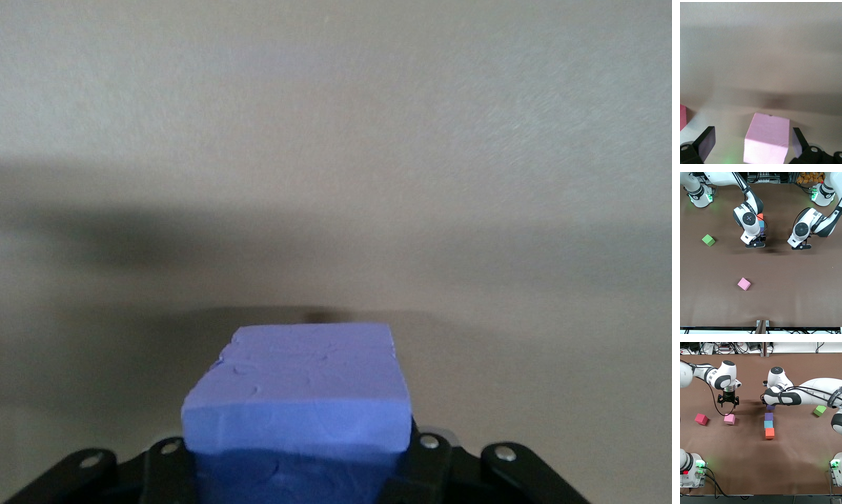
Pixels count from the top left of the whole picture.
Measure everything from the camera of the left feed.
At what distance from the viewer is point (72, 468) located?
0.10 meters

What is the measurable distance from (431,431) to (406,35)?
7.47 inches

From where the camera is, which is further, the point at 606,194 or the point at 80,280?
the point at 80,280

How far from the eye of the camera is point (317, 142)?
0.19m

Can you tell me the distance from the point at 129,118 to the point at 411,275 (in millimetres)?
153

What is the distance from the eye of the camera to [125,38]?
18.5 centimetres

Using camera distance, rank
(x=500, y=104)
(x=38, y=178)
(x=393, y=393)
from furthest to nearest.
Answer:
(x=38, y=178)
(x=500, y=104)
(x=393, y=393)

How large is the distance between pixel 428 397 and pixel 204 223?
0.465 ft

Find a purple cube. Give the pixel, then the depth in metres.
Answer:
[299, 404], 0.105 metres

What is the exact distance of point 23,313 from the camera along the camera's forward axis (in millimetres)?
213

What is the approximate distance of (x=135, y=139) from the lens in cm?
19.3

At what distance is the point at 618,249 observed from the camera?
0.18 m

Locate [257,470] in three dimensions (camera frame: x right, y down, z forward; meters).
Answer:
(-0.021, 0.059, 0.108)

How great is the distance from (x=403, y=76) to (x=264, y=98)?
0.06 meters

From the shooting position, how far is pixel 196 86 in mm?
186

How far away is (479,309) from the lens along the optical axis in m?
0.20

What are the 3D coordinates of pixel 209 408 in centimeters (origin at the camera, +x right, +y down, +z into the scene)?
(-3.3, 4.1, 10.7)

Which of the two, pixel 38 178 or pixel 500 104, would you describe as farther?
pixel 38 178
